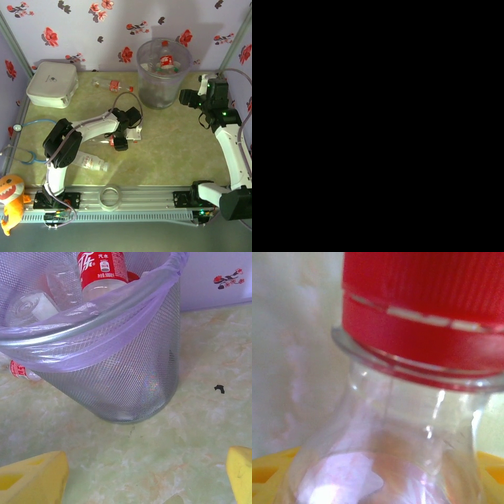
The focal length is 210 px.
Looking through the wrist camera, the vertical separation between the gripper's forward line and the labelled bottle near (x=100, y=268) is 9.0 cm up.
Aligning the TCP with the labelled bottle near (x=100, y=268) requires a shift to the left.
